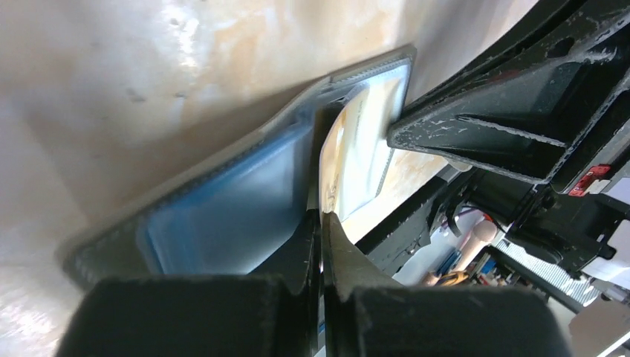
pixel (x=281, y=274) depth estimate	7.6 centimeters
pixel (x=301, y=232) depth	11.2 centimeters
pixel (x=382, y=99) → pixel (x=608, y=274) length	32.6 centimeters
Distance (pixel (x=510, y=92), pixel (x=281, y=274))	13.0 centimeters
